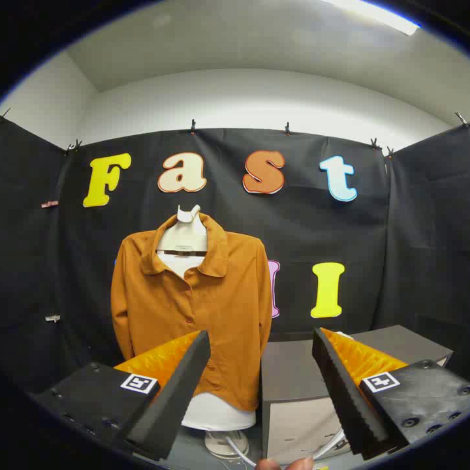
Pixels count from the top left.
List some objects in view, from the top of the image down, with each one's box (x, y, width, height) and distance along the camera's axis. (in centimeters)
1. black curtain: [56, 129, 332, 235]; 98.2 cm
2. brown letter: [242, 151, 43, 43]; 97.2 cm
3. yellow letter: [158, 152, 48, 41]; 91.3 cm
4. yellow letter: [83, 153, 48, 54]; 82.7 cm
5. brown shirt: [111, 213, 161, 198]; 49.4 cm
6. yellow letter: [311, 262, 34, 56]; 98.5 cm

